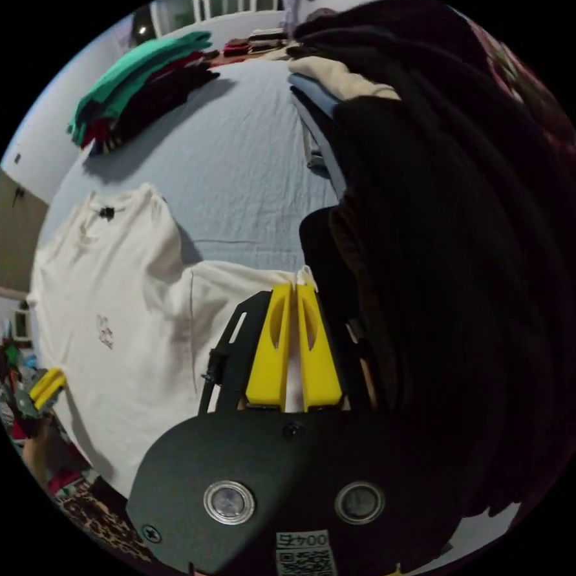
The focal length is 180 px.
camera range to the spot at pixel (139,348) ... 17.3cm
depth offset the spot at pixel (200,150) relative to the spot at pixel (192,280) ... 4.8cm
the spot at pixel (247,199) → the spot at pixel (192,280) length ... 11.8cm
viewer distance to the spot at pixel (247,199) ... 20.9cm
